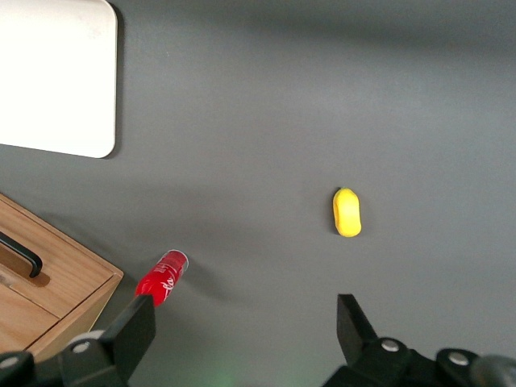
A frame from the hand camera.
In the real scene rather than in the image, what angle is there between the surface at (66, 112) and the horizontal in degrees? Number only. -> 1
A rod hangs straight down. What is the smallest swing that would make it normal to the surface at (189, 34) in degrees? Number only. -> 0
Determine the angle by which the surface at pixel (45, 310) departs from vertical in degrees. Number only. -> 1
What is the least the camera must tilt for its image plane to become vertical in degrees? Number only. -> 75
